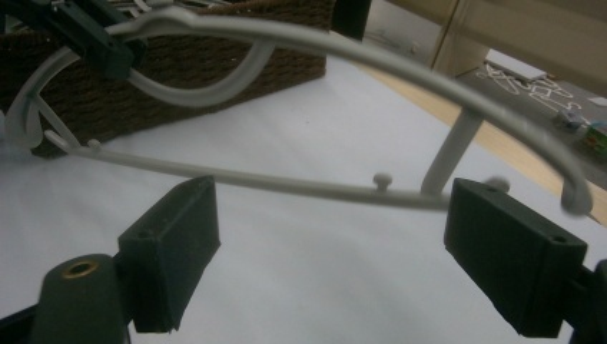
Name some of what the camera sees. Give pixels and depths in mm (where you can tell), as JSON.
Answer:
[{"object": "brown woven basket", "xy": [215, 65], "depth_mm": 366}, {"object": "hanger", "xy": [315, 188]}]

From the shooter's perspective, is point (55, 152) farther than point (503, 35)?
No

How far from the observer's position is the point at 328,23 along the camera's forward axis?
1.400 ft

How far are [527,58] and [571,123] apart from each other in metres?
0.535

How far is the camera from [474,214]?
87 millimetres

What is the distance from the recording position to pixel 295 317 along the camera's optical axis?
0.763ft

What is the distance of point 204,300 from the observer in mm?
236

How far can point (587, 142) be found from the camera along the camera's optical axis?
1.527 metres

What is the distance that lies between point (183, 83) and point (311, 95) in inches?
6.86

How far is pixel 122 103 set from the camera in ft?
1.090

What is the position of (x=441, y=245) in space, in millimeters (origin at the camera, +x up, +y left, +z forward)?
(-68, -128, 286)

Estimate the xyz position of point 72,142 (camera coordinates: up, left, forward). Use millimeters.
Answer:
(31, 240, 321)

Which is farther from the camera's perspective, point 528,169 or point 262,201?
point 528,169

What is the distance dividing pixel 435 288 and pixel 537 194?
186 mm

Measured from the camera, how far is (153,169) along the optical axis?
1.035 ft

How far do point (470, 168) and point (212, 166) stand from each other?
294 millimetres

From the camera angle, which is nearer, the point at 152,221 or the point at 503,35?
the point at 152,221

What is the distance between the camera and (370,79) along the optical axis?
490 mm
